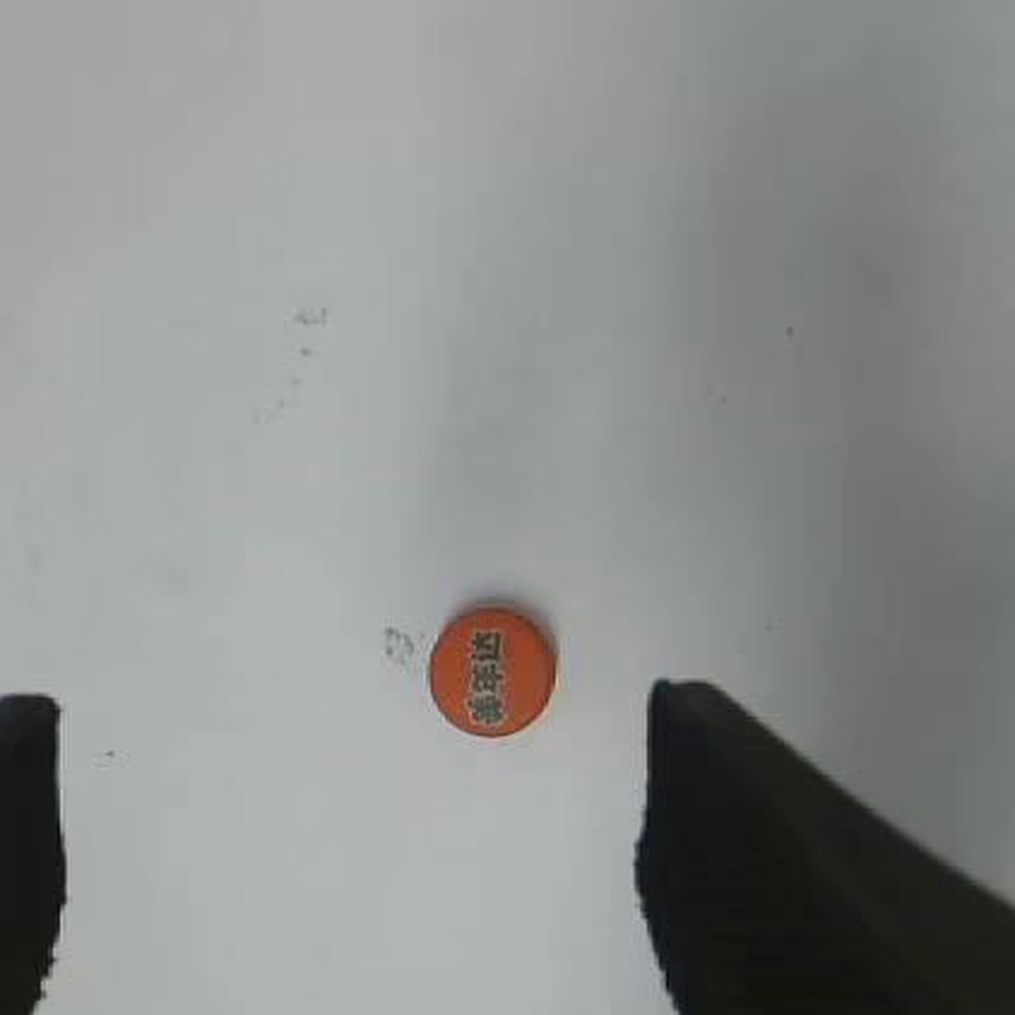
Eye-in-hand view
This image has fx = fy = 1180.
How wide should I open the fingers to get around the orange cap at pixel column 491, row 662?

2.8 cm.

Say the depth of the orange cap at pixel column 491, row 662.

26.9 cm.

